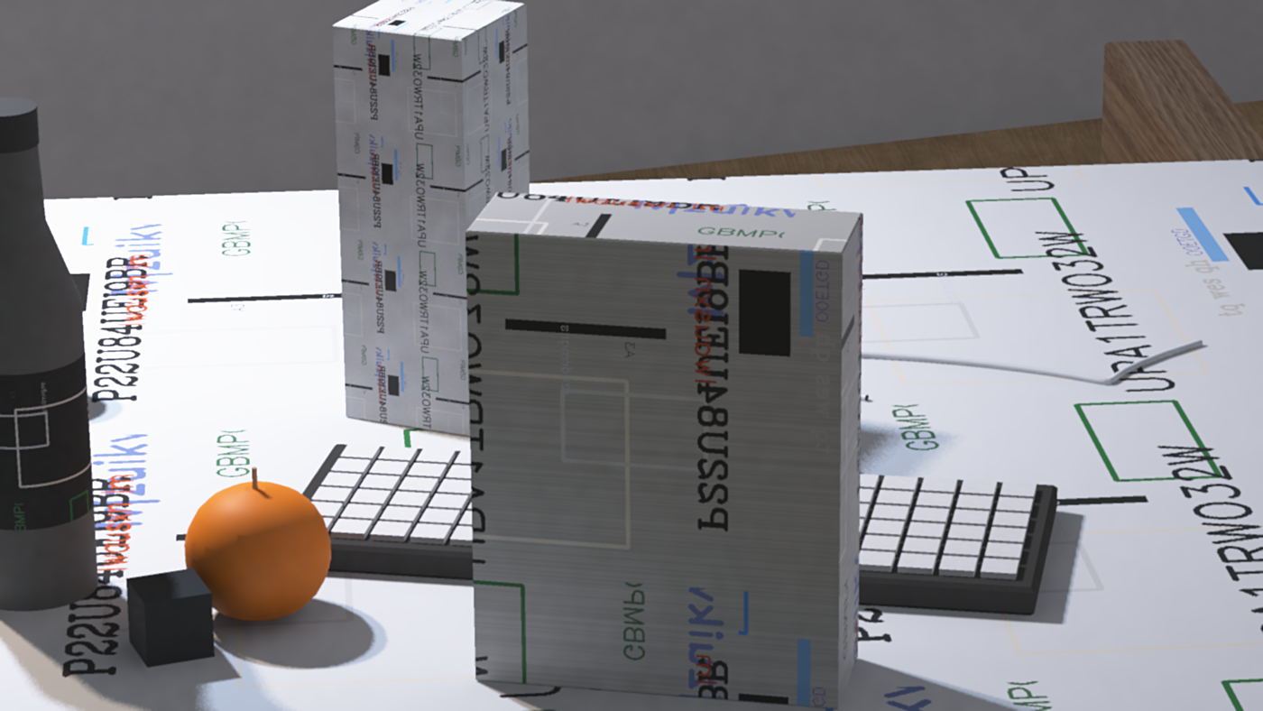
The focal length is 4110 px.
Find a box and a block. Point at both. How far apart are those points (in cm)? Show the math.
Box: at (666, 447), depth ≈ 174.3 cm
Block: at (170, 617), depth ≈ 181.2 cm
Offset across the image ≈ 23.2 cm
Depth offset = 181.2 − 174.3 = 6.9 cm
Total distance = √(offset across the image² + depth offset²) = √(23.2² + 6.9²) = 24.2 cm
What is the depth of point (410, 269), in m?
2.062
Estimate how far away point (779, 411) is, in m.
1.727
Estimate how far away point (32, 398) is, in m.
1.841
